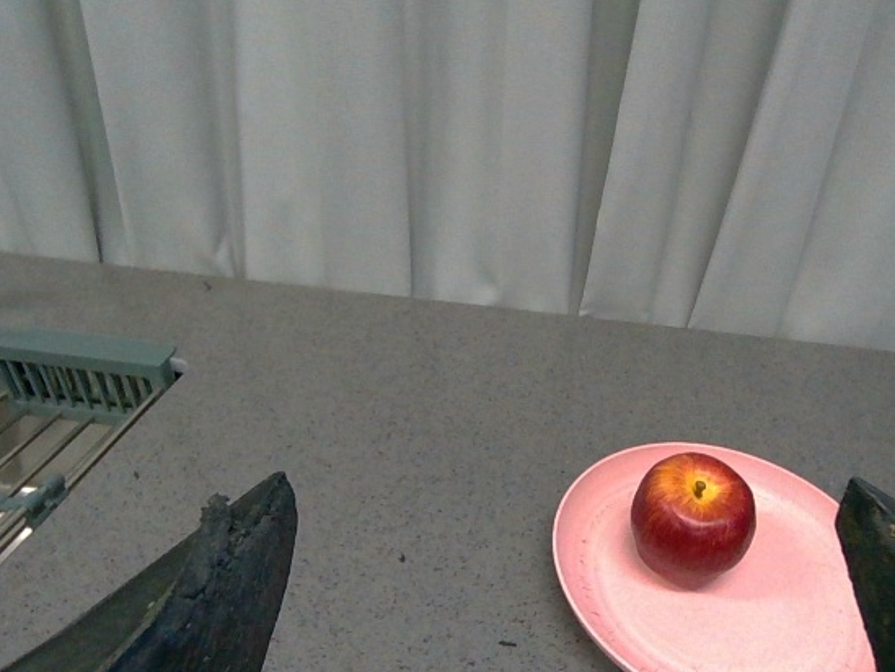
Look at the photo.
For the arm to point straight at the apple at <692, 514>, its up/down shift in the gripper's own frame is 20.8 centimeters down.
For the arm to point straight at the plate at <765, 649>, its up/down shift in the gripper's own frame is 27.8 centimeters down.
The approach-axis offset between the TCP and the apple at <692, 514> is 22.7 centimeters.
With the gripper as reference, the plate at <765, 649> sits to the right.
Horizontally, the apple at <692, 514> is offset from the gripper to the right.
The remaining forward travel before the fingers are even with the plate at <765, 649> is 18.2 centimeters.
